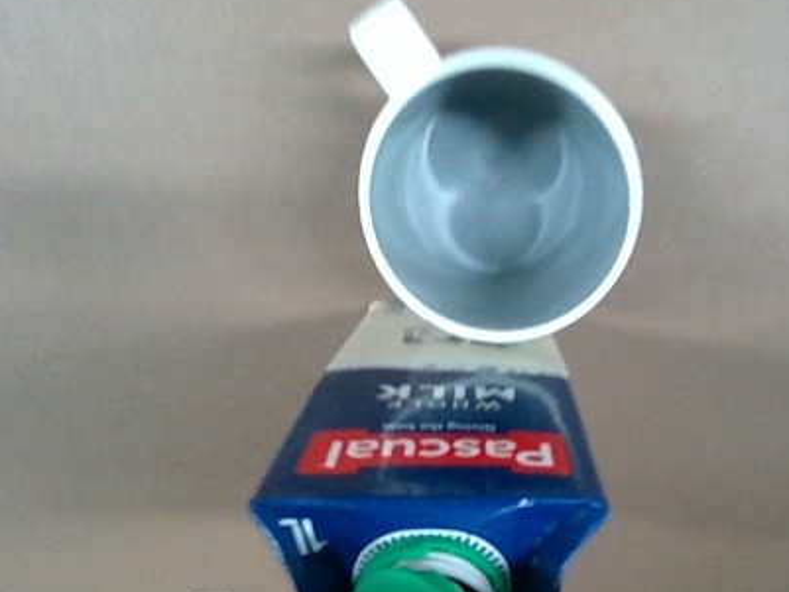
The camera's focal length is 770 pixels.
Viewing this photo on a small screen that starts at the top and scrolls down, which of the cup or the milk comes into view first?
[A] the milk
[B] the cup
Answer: B
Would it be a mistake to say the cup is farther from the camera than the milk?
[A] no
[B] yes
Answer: A
